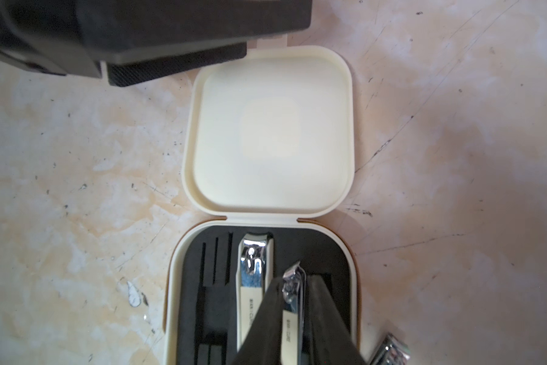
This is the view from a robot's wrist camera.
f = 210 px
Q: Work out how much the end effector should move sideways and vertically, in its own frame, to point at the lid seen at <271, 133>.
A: 0.015 m to the left / 0.053 m up
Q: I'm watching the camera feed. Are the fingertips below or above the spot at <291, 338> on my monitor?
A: Above
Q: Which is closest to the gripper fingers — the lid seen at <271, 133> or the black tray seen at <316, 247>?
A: Nearer: the black tray
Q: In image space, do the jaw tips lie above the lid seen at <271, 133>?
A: No
